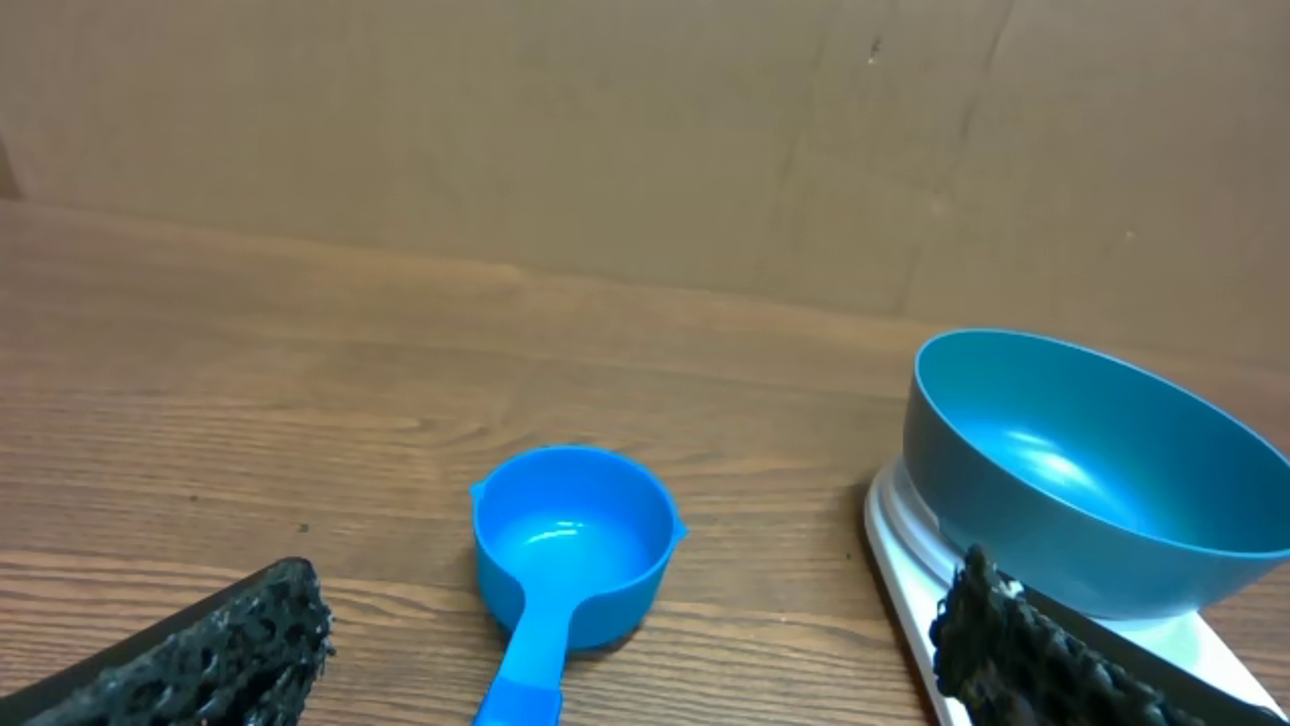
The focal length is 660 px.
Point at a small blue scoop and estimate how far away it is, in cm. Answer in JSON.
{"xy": [579, 531], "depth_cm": 31.8}
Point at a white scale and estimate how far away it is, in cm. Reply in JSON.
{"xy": [916, 557], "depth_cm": 31.7}
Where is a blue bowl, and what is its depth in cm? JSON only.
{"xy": [1113, 487], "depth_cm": 35.5}
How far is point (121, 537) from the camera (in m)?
0.288
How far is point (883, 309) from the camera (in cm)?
65.2
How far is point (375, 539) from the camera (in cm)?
30.9
